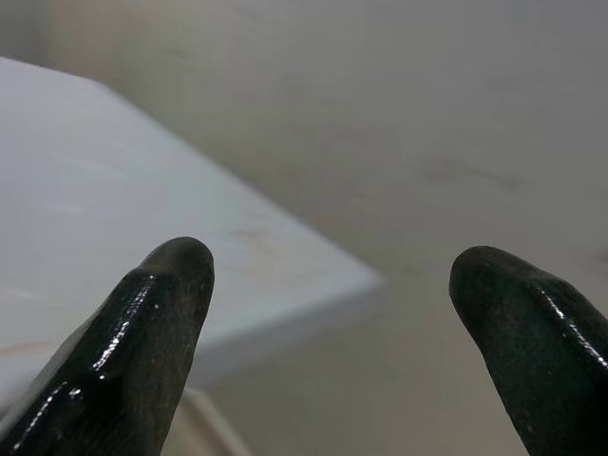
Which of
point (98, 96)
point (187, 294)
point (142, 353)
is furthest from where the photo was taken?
point (98, 96)

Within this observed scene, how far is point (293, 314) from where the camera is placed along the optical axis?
352 millimetres

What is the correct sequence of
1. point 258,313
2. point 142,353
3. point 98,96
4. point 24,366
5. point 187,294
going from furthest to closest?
point 98,96 → point 258,313 → point 24,366 → point 187,294 → point 142,353

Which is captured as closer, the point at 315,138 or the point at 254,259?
the point at 254,259

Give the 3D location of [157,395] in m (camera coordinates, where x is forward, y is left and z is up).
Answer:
(0.067, 0.026, -0.029)

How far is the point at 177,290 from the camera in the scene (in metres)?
0.075

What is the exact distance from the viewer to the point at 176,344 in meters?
0.075

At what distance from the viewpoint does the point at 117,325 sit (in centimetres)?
6.2

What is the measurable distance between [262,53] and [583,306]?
87.4cm

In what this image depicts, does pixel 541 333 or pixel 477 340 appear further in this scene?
pixel 477 340

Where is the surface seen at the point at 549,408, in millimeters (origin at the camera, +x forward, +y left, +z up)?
(66, -41, -31)

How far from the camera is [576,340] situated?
6.3cm

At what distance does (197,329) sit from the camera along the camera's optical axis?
0.296 ft

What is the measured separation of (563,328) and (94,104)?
84.0cm

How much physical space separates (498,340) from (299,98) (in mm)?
783

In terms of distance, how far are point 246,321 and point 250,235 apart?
0.166m

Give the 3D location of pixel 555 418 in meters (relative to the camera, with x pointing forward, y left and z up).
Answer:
(0.065, -0.042, -0.032)

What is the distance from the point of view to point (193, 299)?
0.282ft

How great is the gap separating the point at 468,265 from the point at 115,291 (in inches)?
3.13

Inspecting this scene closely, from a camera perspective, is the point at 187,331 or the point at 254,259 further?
the point at 254,259

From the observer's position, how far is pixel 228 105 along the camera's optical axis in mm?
886

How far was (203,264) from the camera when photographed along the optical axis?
96mm

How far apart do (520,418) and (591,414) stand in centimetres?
1.6
